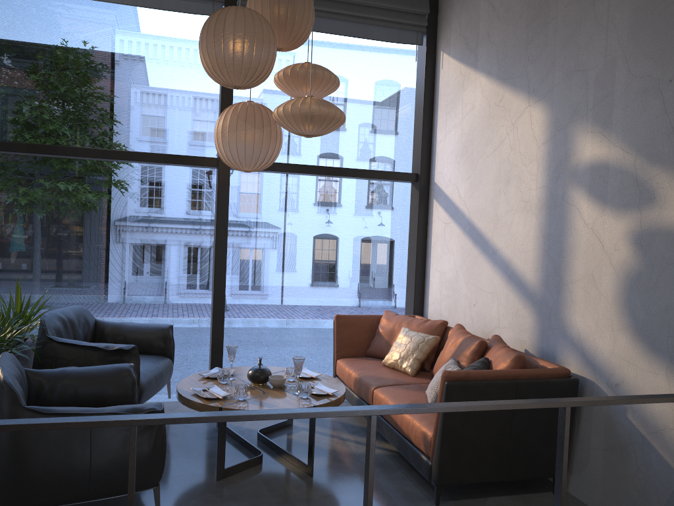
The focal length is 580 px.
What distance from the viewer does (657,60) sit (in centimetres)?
287

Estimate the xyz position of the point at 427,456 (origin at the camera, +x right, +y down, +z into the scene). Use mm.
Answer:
(505, 1136, 3255)

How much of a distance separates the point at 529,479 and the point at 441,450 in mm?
602

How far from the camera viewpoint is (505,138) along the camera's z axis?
4167mm

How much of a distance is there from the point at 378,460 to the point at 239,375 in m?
1.10

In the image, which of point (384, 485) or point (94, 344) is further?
point (94, 344)

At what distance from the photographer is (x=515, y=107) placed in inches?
160

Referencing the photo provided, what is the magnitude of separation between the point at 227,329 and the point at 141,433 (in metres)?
2.36

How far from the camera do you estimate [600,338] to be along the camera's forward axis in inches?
125

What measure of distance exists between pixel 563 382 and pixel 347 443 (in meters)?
1.56

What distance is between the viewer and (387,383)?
13.7 ft

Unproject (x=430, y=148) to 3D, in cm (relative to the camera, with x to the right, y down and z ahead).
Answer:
(86, -96, 536)

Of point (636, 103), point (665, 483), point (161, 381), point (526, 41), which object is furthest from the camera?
point (161, 381)

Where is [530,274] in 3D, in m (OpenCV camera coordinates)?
(1.27, 0.14, 3.82)

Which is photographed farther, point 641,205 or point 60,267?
point 60,267

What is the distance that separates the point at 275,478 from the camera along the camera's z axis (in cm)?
340

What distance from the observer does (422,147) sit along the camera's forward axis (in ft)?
17.5

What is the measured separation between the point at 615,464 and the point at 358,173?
3115 millimetres

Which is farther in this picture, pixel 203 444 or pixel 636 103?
pixel 203 444

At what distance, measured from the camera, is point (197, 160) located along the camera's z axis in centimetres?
486

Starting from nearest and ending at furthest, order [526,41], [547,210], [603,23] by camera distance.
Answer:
[603,23] → [547,210] → [526,41]

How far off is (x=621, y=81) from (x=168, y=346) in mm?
3594

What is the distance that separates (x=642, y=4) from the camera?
117 inches
